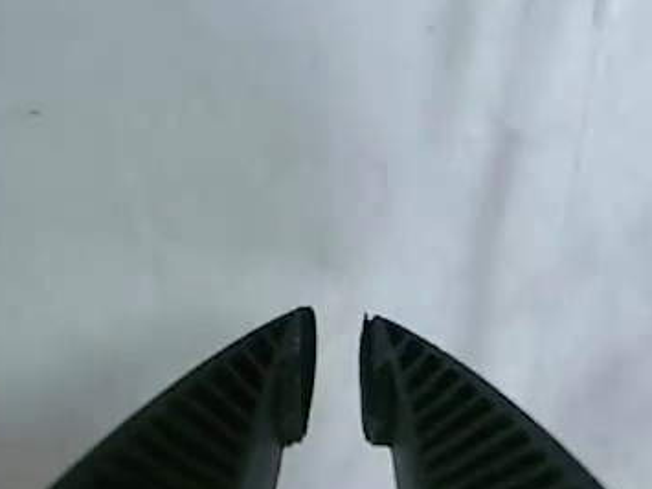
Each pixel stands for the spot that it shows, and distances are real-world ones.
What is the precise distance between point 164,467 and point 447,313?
0.236 feet

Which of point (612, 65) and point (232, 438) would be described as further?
point (612, 65)

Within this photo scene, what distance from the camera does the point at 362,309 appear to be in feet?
0.52

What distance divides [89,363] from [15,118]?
0.159ft

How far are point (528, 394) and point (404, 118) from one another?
5.7cm

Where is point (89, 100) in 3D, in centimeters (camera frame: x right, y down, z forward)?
(-4.3, -2.7, 15.7)

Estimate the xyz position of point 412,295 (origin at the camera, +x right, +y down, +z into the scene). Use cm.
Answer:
(1.6, 1.0, 15.5)

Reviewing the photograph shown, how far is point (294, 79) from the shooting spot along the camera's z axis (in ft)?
0.50

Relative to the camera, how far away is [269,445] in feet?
0.36

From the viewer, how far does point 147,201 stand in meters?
0.16

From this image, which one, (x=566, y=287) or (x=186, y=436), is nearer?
(x=186, y=436)

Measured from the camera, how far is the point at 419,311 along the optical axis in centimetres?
15.5

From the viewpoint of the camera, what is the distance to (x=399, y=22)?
0.479ft

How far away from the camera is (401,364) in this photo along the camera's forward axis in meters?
0.12

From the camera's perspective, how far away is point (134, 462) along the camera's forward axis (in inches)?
3.84

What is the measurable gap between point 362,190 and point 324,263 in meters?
0.02

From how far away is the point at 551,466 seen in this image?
3.73 inches

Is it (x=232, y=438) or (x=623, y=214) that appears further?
(x=623, y=214)

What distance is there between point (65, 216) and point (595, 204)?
99 millimetres

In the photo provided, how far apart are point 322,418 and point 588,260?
0.192 ft

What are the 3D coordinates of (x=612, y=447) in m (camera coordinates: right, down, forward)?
(0.054, 0.039, 0.154)
